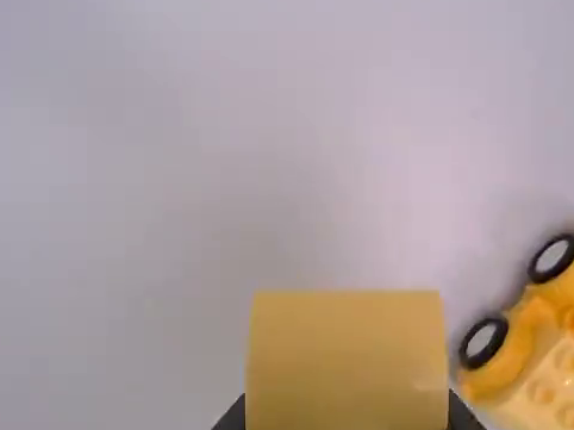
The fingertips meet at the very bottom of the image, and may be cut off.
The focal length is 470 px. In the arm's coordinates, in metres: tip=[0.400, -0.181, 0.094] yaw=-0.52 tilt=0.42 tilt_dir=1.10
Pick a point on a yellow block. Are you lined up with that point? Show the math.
Yellow block: pixel (347, 366)
Where the gripper would land: (347, 413)
Gap right in the image ≈ 0.001 m
Gap up in the image ≈ 0.016 m
Image right, in the arm's axes = (cos(yaw), sin(yaw)) = (cos(-0.52), sin(-0.52)) = (0.868, -0.497)
Image up, in the arm's axes = (-sin(yaw), cos(yaw)) = (0.497, 0.868)
Move = gap right · image right + gap up · image up = 0.001 · (0.868, -0.497) + 0.016 · (0.497, 0.868) = (0.009, 0.013) m
Target = tip + move = (0.400, -0.181) + (0.009, 0.013) = (0.409, -0.168) m
Distance to move = √(0.009² + 0.013²) = 0.016 m
Lined up (within 0.02 m)? 0.016 < 0.02, so yes
